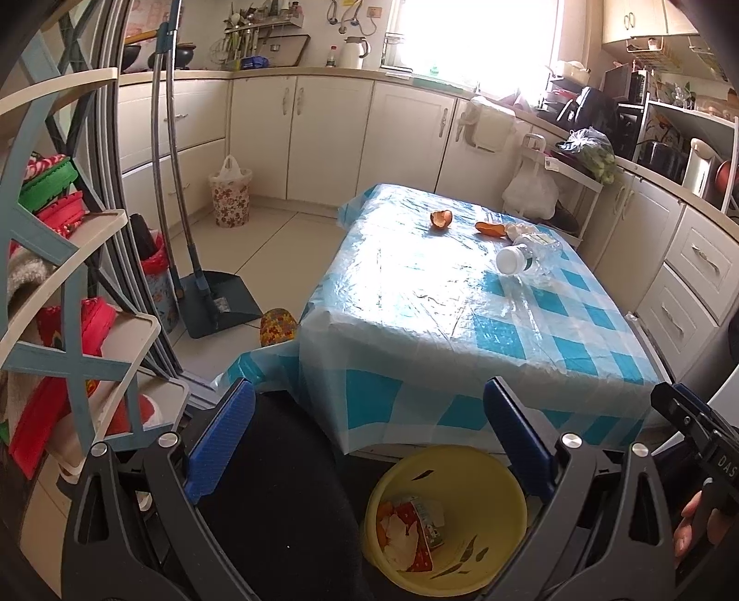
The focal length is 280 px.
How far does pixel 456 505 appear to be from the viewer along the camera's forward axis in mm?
404

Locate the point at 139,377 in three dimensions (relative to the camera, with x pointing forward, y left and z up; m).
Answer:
(0.397, 0.432, -0.148)

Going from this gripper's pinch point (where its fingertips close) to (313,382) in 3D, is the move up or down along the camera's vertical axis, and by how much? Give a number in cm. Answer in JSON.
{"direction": "down", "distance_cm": 4.0}

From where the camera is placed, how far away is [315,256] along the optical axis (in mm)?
1157

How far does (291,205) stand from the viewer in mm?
1427

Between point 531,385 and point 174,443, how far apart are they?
0.284 meters

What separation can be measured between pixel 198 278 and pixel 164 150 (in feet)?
2.168

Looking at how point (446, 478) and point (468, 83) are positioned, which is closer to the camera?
point (446, 478)

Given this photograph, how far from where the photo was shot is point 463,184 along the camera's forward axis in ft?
3.913

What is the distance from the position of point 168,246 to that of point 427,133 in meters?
1.106

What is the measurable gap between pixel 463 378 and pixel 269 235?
1192mm

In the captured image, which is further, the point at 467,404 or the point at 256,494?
the point at 467,404

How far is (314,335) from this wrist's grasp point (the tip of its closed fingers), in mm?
119

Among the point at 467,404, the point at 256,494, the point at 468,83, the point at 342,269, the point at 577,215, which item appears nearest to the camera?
the point at 256,494

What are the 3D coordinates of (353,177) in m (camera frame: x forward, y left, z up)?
(1.290, 0.066, 0.593)

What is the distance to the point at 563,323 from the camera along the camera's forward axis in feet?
1.006

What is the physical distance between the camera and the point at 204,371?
2.101ft

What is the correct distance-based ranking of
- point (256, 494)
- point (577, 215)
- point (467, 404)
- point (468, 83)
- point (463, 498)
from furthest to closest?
point (468, 83), point (577, 215), point (463, 498), point (467, 404), point (256, 494)

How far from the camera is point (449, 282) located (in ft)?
1.087

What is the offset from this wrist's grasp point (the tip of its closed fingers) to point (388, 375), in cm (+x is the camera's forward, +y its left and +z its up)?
(12.2, -2.0, -3.4)

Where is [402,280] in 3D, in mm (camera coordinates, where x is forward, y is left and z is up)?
(314, -39, 21)

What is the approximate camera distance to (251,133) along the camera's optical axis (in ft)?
3.917

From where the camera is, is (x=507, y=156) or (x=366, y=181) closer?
(x=507, y=156)

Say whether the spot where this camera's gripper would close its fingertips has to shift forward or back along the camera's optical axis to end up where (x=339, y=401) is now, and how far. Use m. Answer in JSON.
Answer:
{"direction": "forward", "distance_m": 0.112}

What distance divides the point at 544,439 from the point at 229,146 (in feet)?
5.482

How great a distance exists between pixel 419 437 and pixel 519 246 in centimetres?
30.2

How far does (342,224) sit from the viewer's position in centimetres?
80.8
